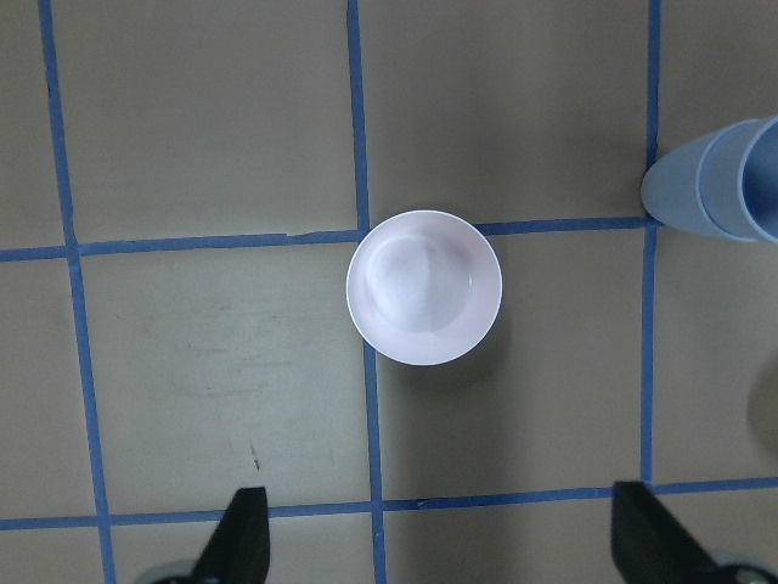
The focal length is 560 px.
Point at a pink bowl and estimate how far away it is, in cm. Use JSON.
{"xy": [423, 288], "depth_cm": 47.5}
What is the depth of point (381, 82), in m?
0.455
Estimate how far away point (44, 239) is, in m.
0.464
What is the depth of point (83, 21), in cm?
44.3
